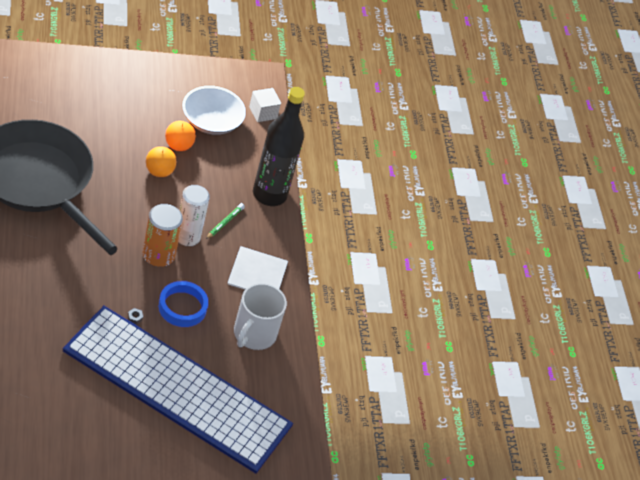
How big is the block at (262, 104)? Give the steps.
Actual size ≈ 6.7 cm
Edges: (250, 107), (279, 102)
Size in the image = √((279 - 250)² + (107 - 102)²) = 29 px
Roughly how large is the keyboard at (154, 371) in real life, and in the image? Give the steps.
Actual size ≈ 43.2 cm
Edges: (83, 327), (275, 448)
Size in the image = √((275 - 83)² + (448 - 327)²) = 227 px
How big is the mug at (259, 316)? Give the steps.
Actual size ≈ 12.7 cm
Edges: (251, 348), (268, 284)
Size in the image = √((268 - 251)² + (348 - 284)²) = 66 px
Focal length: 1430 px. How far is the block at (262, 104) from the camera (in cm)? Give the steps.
Distance = focal length × actual size / size in the image = 1430 × 6.7 / 29 = 330.4 cm
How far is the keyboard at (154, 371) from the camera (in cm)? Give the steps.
Distance = focal length × actual size / size in the image = 1430 × 43.2 / 227 = 272.1 cm
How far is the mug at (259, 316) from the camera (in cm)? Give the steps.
Distance = focal length × actual size / size in the image = 1430 × 12.7 / 66 = 275.2 cm
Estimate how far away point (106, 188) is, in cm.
296.1
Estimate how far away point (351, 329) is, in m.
3.955
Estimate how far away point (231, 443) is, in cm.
260.7
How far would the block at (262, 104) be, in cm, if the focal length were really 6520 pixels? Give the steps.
Distance = focal length × actual size / size in the image = 6520 × 6.7 / 29 = 1506.3 cm
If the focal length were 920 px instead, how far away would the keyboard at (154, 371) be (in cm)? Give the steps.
Distance = focal length × actual size / size in the image = 920 × 43.2 / 227 = 175.1 cm
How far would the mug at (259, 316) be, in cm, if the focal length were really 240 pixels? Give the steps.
Distance = focal length × actual size / size in the image = 240 × 12.7 / 66 = 46.2 cm
